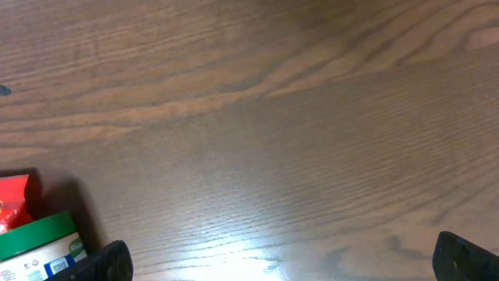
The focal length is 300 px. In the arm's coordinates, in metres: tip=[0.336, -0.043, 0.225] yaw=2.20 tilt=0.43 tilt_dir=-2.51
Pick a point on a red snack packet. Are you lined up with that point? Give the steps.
Red snack packet: pixel (6, 215)
Spot straight below the gripper: (277, 186)
Offset right in the picture: about -0.280 m
Offset up in the picture: about -0.029 m
Picture right, in the arm's axes = (cos(yaw), sin(yaw)) = (cos(2.20), sin(2.20)) = (-0.589, 0.808)
Picture up, in the arm's axes = (-sin(yaw), cos(yaw)) = (-0.808, -0.589)
Move = offset right * picture right + offset up * picture up = -0.280 * (-0.589, 0.808) + (-0.029) * (-0.808, -0.589) = (0.188, -0.209) m
New position = tip + move = (0.336, -0.043) + (0.188, -0.209) = (0.524, -0.252) m
Distance to move = sqrt(0.188^2 + (-0.209)^2) = 0.281 m
Lined up (within 0.02 m)? 0.281 >= 0.02, so no
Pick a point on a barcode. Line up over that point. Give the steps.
Barcode: pixel (34, 274)
Spot straight below the gripper: (277, 186)
Offset right in the picture: about -0.223 m
Offset up in the picture: about -0.077 m
Picture right, in the arm's axes = (cos(yaw), sin(yaw)) = (cos(2.20), sin(2.20)) = (-0.589, 0.808)
Picture up, in the arm's axes = (-sin(yaw), cos(yaw)) = (-0.808, -0.589)
Move = offset right * picture right + offset up * picture up = -0.223 * (-0.589, 0.808) + (-0.077) * (-0.808, -0.589) = (0.194, -0.135) m
New position = tip + move = (0.336, -0.043) + (0.194, -0.135) = (0.530, -0.178) m
Distance to move = sqrt(0.194^2 + (-0.135)^2) = 0.236 m
Already lined up (within 0.02 m)? 0.236 >= 0.02, so no
